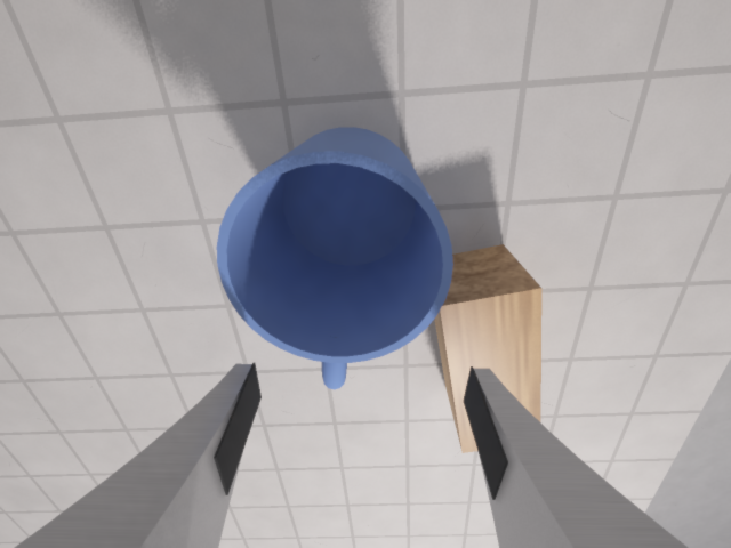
- Tell me whether the jaws would still fall short of the block once pushed 72 mm along their axis. True or false?
- False.
- Follow the gripper's pointing line: does it get within 30 mm of the mug? True or false?
- True.
- Quick one: lateral offset from the jaws to the block?
- Right 56 mm.
- From the hand camera, give pixel [679, 395]'s vertical offset from the gripper centerline.
- Down 99 mm.
- Is the mug beyond where the jaws end up after a 58 mm advance along their pointing direction? True or false?
- True.
- How far would my fingertips travel in a straight line to get to pixel [322, 98]?
- Approximately 121 mm.
- How far does the hand have to reach forward to get level with pixel [679, 395]?
- Approximately 84 mm.
- Could you tell me how far to the left or right pixel [679, 395] is from the fingers?
- Right 211 mm.
